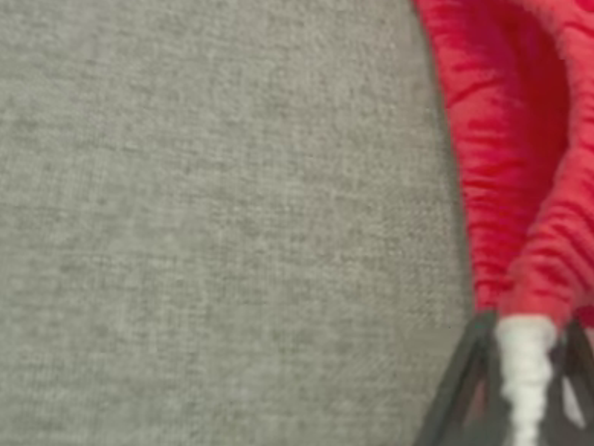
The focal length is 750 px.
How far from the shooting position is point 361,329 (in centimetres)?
11.2

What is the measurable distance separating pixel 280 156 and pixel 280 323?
32mm

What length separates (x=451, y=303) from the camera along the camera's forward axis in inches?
4.60

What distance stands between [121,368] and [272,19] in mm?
78

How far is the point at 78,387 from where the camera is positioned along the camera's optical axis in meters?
0.10

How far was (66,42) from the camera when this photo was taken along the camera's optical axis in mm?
140

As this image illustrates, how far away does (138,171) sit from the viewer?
0.12 meters

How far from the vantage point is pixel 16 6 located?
5.67 inches

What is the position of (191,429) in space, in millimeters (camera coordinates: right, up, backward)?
(-13, -27, -101)

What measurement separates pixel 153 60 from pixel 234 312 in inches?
2.04

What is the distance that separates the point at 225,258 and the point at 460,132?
2.00 inches

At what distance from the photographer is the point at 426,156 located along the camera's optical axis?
0.14 meters

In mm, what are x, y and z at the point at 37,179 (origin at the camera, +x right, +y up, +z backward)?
(-36, 6, -122)

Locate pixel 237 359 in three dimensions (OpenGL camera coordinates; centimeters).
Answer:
(-0.8, -1.9, -10.8)

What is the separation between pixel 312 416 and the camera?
104 millimetres

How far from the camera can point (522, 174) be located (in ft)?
0.42

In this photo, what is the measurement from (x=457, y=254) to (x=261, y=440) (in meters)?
0.04
